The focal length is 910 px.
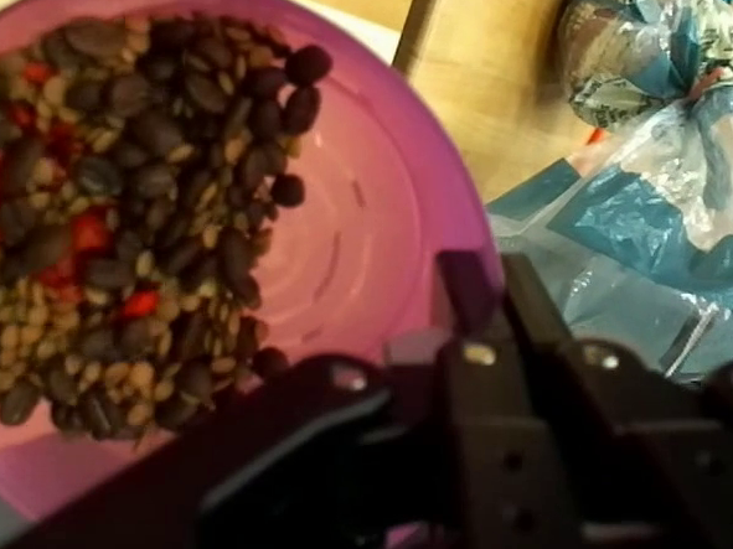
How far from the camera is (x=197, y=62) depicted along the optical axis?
6.92 inches

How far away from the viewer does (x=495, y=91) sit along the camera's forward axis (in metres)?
0.60

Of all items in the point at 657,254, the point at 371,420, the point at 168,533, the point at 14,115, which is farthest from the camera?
the point at 657,254

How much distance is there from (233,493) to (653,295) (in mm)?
460

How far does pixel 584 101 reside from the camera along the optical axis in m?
0.63

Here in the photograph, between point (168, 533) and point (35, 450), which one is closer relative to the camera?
point (168, 533)

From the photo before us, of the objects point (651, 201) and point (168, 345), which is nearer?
point (168, 345)

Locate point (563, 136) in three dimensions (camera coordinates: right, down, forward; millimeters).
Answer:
(159, -112, 740)

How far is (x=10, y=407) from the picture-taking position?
0.18 m

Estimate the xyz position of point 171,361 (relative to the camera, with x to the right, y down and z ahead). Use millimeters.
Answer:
(-40, 18, 187)

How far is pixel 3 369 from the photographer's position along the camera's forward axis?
0.579ft

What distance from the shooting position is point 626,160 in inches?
22.35

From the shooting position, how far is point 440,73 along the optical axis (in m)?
0.52

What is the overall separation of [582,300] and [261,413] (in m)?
0.45

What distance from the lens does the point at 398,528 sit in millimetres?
128

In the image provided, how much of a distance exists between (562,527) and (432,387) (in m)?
0.04
